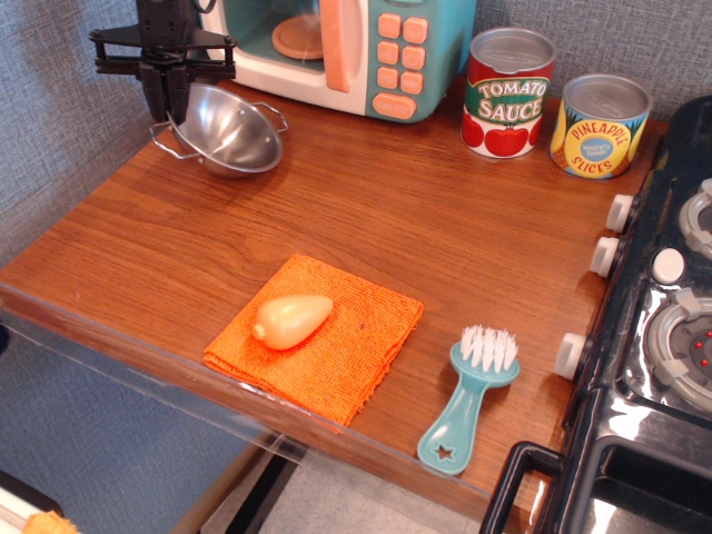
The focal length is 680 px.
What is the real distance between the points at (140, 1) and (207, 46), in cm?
5.3
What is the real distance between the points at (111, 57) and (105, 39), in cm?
2.0
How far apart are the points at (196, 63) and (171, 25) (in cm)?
3.7
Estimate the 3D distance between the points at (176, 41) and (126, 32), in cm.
4.1
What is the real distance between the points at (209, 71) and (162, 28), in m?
0.047
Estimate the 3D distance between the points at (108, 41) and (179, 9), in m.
0.058
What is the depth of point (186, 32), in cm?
50.0
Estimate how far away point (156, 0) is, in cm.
46.1
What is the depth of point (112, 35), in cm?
48.7
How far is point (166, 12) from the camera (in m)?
0.467
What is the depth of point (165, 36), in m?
0.479
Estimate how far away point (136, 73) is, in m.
0.503
